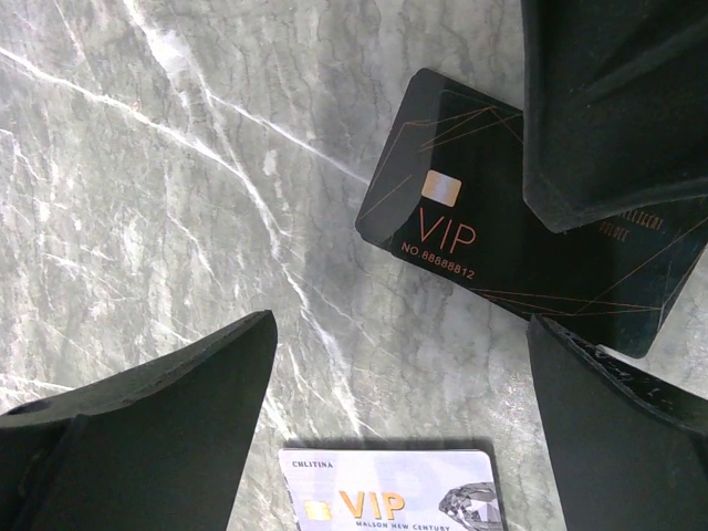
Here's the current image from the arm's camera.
**To slide the black card located at (599, 276) toward the centre of the photo, which side of it should you push on, left or right?**
right

**If the box drawn around the silvery-white card located at (361, 489) is expanded until it covers the black card located at (599, 276) too, which vertical edge of the box stays where it was, the left or right one?**
left

